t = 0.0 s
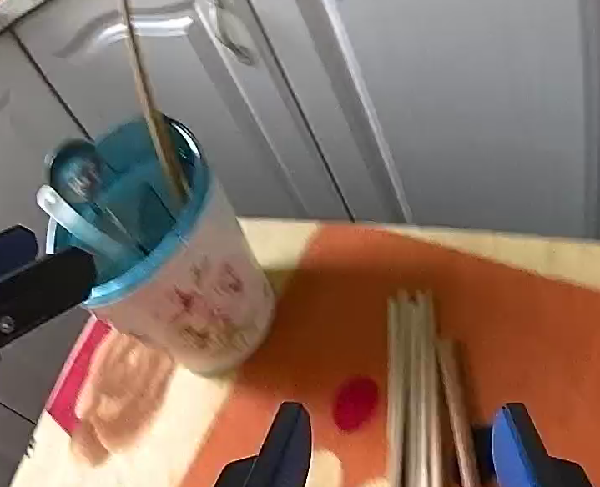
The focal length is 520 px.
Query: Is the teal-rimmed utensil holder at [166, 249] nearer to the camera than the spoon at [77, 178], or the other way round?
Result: The teal-rimmed utensil holder is the nearer one.
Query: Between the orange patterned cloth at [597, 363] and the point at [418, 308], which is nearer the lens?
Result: The orange patterned cloth at [597, 363] is closest.
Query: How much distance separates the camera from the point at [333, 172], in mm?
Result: 712 mm or so.
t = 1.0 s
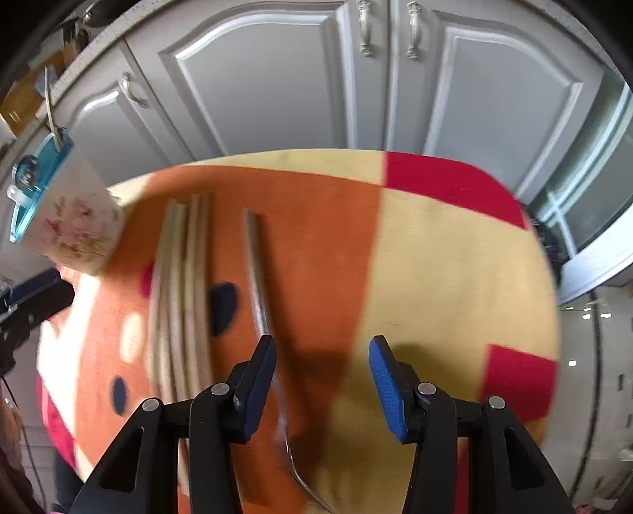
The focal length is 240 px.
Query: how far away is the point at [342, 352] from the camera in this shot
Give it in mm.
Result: 133 mm from the camera.
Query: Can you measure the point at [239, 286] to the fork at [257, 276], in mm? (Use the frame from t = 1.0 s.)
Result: Just about 14 mm.
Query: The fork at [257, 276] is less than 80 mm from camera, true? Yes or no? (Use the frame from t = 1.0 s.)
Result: No.
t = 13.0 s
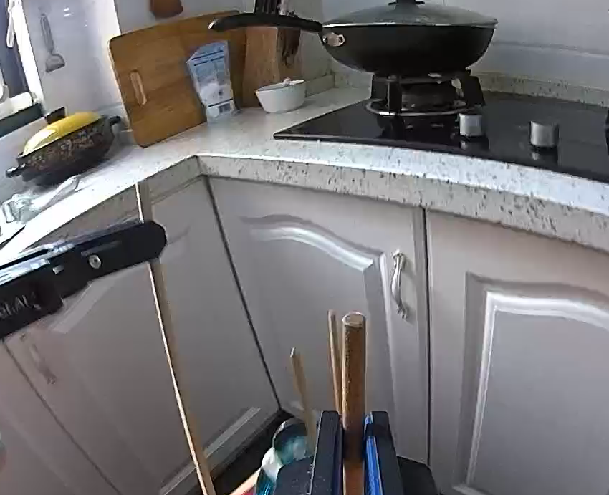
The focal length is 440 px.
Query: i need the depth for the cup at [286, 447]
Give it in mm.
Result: Around 324 mm.
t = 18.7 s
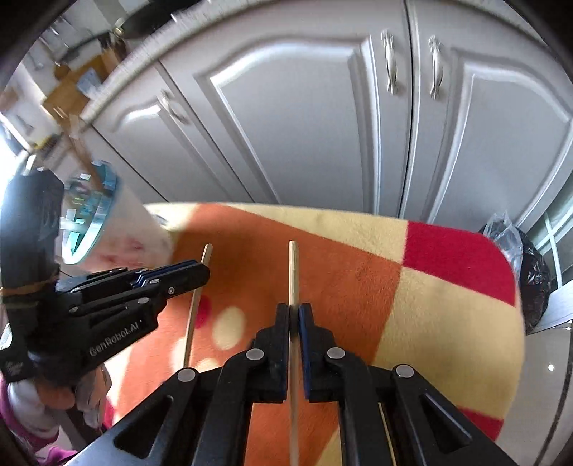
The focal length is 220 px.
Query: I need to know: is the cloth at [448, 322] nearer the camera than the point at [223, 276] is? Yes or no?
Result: Yes.
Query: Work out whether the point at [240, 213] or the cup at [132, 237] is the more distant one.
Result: Looks like the point at [240, 213].
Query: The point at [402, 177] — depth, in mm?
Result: Close to 418 mm.
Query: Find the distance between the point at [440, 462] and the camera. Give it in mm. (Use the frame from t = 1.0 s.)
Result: Looks like 43 mm.
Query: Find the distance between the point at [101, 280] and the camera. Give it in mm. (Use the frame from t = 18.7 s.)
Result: Its depth is about 118 mm.
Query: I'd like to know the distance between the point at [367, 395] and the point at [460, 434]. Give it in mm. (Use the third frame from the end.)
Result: Straight line: 66 mm.
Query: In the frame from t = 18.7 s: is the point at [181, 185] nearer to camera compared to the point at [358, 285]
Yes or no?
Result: No.
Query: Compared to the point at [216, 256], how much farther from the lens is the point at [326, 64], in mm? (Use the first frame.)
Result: Around 273 mm deeper.
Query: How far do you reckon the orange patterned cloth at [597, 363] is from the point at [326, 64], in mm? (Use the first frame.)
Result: Approximately 441 mm.
